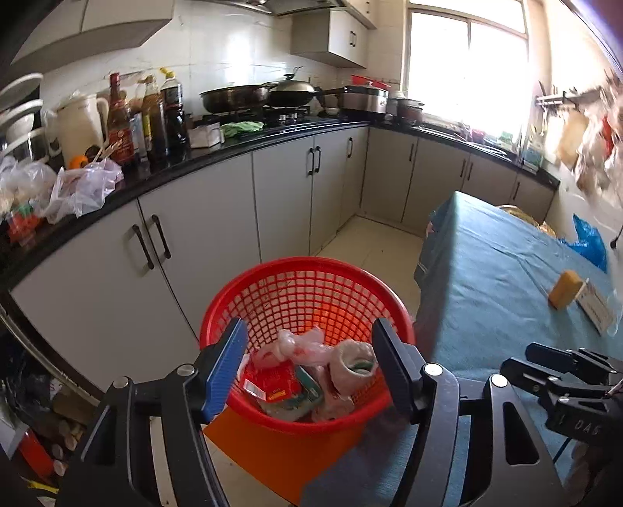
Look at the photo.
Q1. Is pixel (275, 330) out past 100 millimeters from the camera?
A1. Yes

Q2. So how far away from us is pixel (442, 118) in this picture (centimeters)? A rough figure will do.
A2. About 156 centimeters from the camera.

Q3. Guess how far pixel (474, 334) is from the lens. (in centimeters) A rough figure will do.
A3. I'd estimate 21 centimeters.

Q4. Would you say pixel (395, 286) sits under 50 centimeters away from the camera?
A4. No

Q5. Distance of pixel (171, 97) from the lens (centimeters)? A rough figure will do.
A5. Estimated at 50 centimeters.

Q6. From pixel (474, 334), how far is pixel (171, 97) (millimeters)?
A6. Around 870 millimeters, point to point.

